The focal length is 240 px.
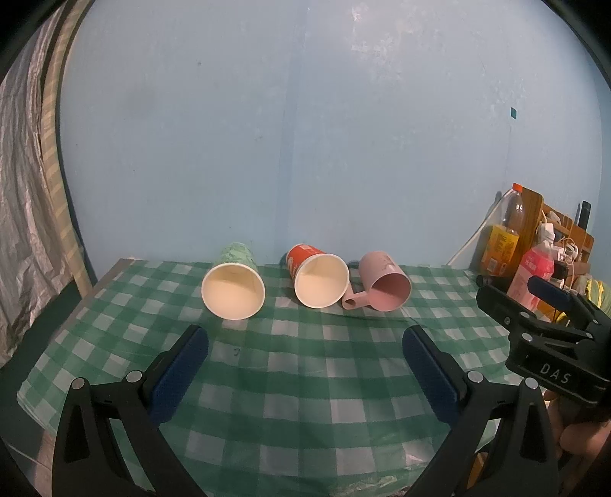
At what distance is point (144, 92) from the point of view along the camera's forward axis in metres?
0.28

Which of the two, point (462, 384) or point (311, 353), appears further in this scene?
point (311, 353)

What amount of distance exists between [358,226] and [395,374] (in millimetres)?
292

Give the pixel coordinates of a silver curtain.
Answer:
(23, 213)

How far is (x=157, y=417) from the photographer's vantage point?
0.05m

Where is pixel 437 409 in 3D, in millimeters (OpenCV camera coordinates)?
(49, 55, 62)

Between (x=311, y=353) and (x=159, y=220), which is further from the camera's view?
(x=159, y=220)

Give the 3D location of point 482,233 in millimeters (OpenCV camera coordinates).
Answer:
(480, -65, 494)

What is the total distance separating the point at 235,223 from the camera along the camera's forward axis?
42.5 cm

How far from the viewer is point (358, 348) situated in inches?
11.39

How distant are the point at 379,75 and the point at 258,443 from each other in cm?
55.8

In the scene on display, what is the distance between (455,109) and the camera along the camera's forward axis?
0.35 metres

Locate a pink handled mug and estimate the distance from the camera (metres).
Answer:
(383, 291), 0.386 metres

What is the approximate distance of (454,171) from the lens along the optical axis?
416 mm

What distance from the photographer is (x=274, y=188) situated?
40.4 centimetres

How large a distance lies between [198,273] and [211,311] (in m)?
0.12

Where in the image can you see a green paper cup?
(234, 281)

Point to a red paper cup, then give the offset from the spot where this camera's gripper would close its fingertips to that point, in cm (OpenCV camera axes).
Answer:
[319, 278], offset (2.5, 0.1, 25.8)

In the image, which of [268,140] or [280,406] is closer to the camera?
[280,406]

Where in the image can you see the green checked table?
(305, 382)

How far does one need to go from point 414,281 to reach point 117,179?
2.179ft

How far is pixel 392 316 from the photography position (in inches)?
14.00
